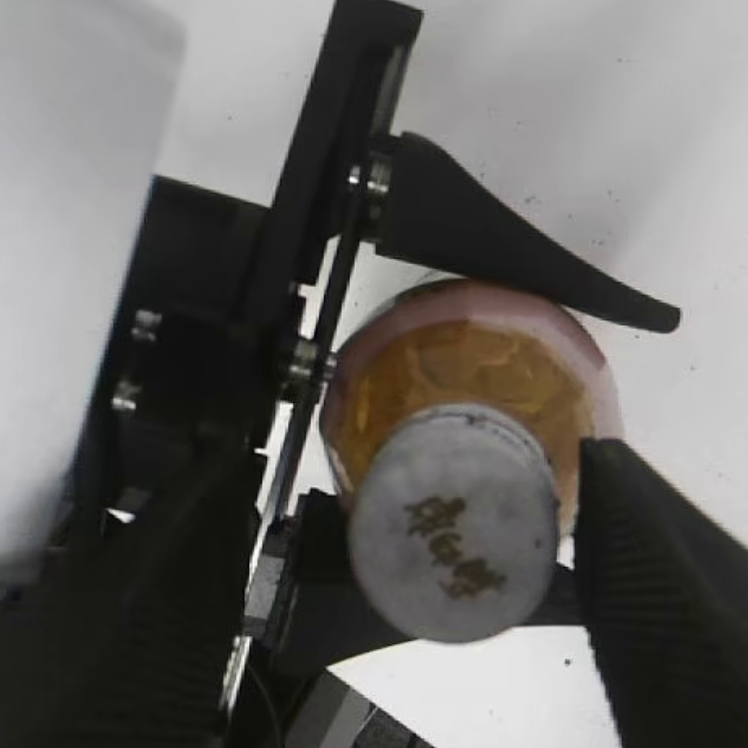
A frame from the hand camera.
Current distance from fingertips to the grey cap?
9 mm

